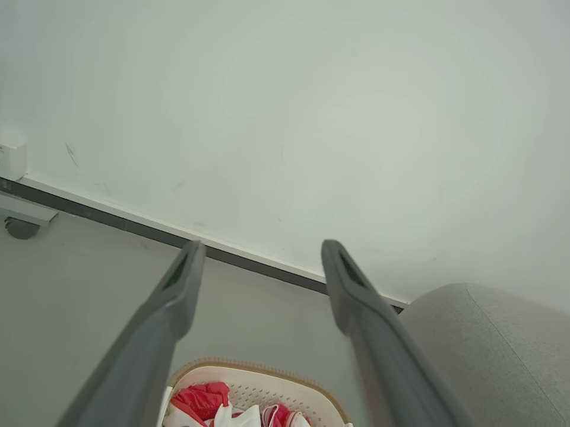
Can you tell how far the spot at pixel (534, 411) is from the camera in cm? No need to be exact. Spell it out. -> forty-two centimetres
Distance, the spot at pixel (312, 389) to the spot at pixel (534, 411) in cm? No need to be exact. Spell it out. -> thirty-three centimetres
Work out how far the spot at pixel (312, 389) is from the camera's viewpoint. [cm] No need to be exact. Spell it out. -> forty-seven centimetres
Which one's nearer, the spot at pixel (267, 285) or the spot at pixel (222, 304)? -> the spot at pixel (222, 304)
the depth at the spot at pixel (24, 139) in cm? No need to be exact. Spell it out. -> sixty-two centimetres
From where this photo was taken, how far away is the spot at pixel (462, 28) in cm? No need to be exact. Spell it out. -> sixty centimetres
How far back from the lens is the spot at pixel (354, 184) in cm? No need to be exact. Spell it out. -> seventy-five centimetres
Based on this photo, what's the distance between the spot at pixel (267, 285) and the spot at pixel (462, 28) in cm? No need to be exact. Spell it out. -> seventy-four centimetres
